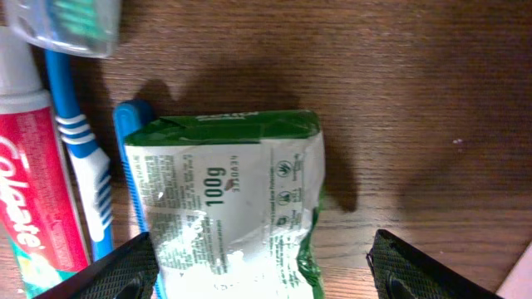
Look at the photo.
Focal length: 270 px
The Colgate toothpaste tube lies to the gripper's left.
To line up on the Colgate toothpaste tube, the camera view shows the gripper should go up.
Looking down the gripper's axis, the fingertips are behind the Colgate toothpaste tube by 5 millimeters.
